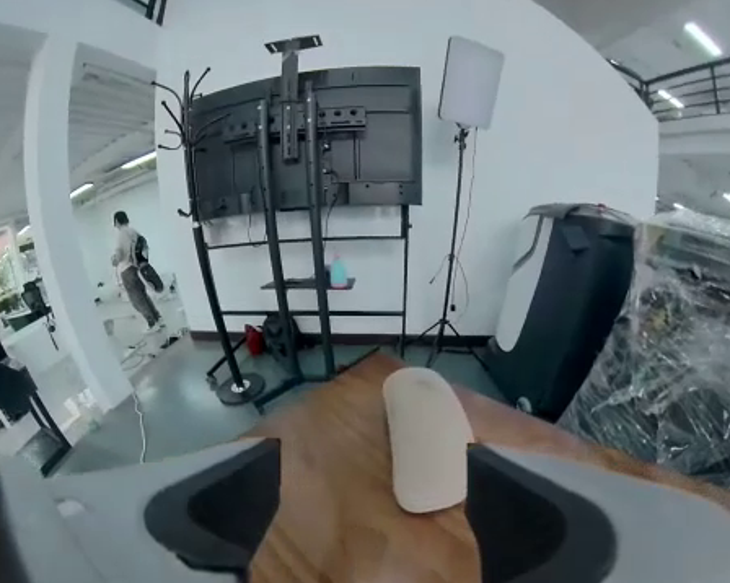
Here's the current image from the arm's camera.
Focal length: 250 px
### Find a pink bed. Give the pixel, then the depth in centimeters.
not in frame

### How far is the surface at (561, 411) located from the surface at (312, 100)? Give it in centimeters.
174.4

